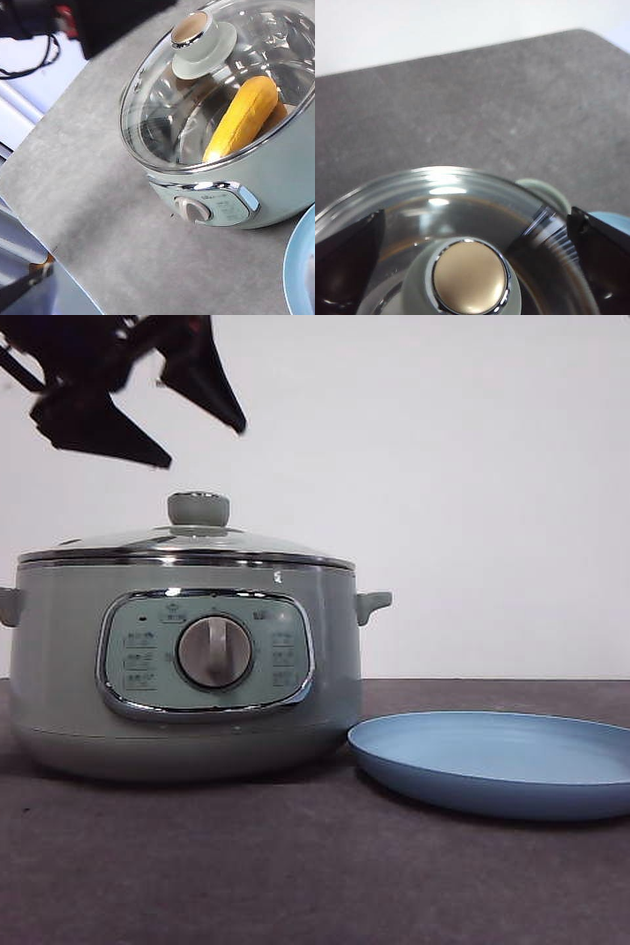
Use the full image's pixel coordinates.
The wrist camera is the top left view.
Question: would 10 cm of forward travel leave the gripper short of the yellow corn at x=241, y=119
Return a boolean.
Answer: true

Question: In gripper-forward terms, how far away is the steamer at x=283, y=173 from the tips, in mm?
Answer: Around 229 mm forward.

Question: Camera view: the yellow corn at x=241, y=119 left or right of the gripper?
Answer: It's right for the yellow corn at x=241, y=119.

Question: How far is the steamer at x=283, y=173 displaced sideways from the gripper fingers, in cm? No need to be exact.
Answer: 9 cm right to line up with the steamer at x=283, y=173.

